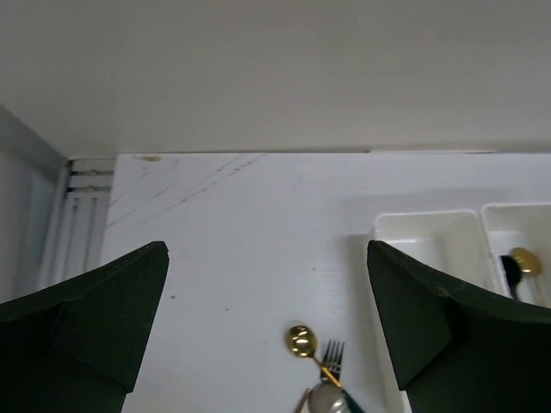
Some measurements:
From where the camera stands, is the gold spoon @ (301, 342) or pixel (451, 135) closer?
Answer: The gold spoon @ (301, 342)
From where the camera stands, is pixel (99, 389) or pixel (245, 225) closer?
Answer: Pixel (99, 389)
From where the camera stands, is pixel (65, 332) or pixel (157, 205) closer?
Answer: Pixel (65, 332)
